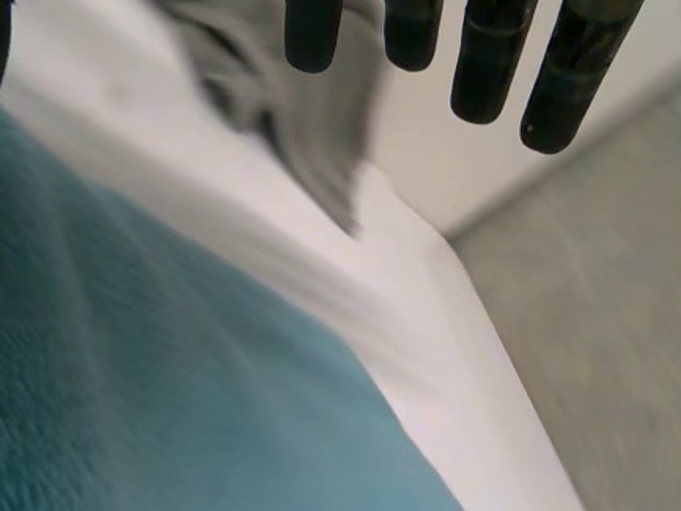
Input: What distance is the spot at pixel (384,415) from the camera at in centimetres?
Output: 38.1
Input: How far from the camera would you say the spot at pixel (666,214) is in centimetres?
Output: 74.2
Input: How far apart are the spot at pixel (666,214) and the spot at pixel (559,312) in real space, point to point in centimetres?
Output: 16.0
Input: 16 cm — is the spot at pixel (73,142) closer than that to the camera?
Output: no
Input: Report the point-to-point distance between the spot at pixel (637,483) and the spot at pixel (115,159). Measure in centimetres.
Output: 58.5
